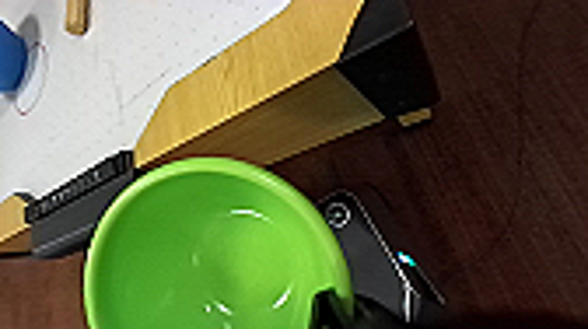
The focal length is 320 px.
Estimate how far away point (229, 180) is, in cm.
16.3
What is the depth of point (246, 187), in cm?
16.4
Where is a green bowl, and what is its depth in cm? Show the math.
Pixel: (211, 253)
Opposite edges: (92, 243), (337, 243)
Apparent span = 337 - 92 = 245 px
Real span: about 12.3 cm
Depth = focal length * real span / apparent span = 320 * 12.3 / 245 = 16.1 cm
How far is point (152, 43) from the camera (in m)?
0.354
